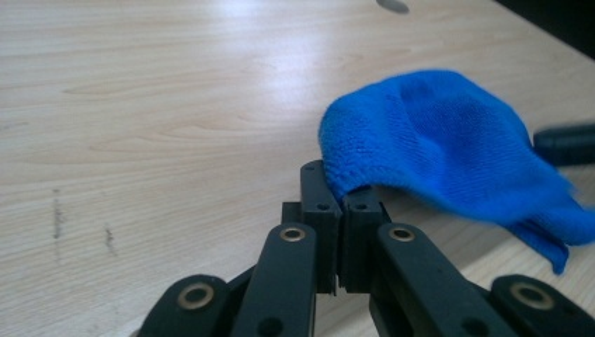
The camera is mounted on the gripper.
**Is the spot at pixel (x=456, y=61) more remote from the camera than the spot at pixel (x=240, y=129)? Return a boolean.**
True

